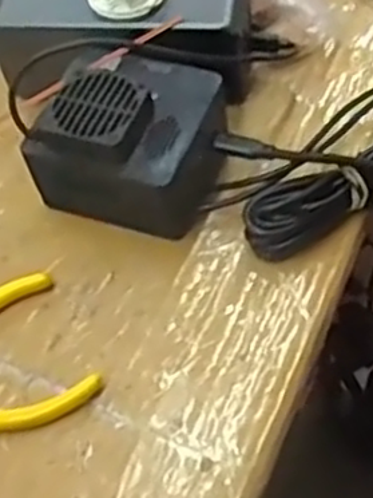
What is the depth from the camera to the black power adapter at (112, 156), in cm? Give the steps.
Opposite edges: (38, 115), (223, 165)
True span across the view ~ 9.2 cm
Span in pixels = sqrt((223 - 38)**2 + (165 - 115)**2) = 192 px
Focal length ~ 840 px
Distance from the camera = focal length * true span / span in pixels = 840 * 9.2 / 192 = 40.2 cm
